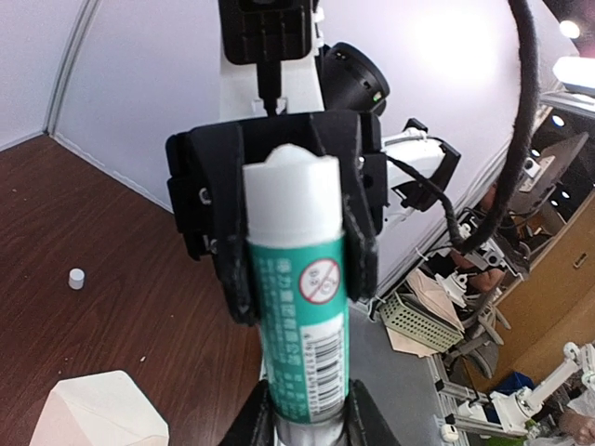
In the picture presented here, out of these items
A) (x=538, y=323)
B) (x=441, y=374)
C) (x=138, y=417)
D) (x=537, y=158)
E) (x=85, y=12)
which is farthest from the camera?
(x=538, y=323)

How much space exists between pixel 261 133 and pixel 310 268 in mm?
74

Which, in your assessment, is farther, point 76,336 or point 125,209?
point 125,209

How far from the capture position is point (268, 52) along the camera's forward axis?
0.11 metres

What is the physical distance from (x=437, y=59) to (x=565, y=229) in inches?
100.85

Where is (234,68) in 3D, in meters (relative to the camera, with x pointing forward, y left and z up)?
(0.125, 0.032, 0.074)

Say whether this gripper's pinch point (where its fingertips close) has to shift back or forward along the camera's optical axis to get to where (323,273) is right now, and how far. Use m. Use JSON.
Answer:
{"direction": "back", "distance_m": 0.027}

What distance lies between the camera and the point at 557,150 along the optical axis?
21.49 inches

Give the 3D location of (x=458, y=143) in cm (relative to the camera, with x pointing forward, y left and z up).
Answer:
(63.6, -34.7, 20.2)

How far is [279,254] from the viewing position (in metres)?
0.06

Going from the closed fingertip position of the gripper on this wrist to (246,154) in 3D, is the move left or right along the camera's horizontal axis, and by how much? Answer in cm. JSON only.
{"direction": "left", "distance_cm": 2.5}

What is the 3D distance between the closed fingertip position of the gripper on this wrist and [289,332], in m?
0.04

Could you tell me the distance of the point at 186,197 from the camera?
0.13 meters

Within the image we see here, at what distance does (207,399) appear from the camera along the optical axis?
15.47 inches

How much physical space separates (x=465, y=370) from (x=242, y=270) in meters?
2.80

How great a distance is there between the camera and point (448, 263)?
135.4 centimetres

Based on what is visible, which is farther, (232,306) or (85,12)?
(85,12)

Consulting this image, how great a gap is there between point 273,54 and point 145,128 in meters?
0.66

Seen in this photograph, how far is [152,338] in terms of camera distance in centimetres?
41.6

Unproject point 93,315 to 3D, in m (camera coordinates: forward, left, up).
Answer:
(0.376, 0.311, -0.122)

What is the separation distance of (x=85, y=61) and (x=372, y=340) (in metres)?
0.99

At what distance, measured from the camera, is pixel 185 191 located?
5.19 inches

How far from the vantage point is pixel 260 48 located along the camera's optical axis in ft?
0.35

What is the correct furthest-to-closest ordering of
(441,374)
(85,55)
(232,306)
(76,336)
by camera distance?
(441,374) > (85,55) > (76,336) > (232,306)

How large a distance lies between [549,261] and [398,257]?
7.628 feet

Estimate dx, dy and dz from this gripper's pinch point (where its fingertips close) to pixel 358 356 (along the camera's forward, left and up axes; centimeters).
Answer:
(56.3, -11.6, -22.4)

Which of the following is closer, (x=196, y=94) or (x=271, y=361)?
(x=271, y=361)
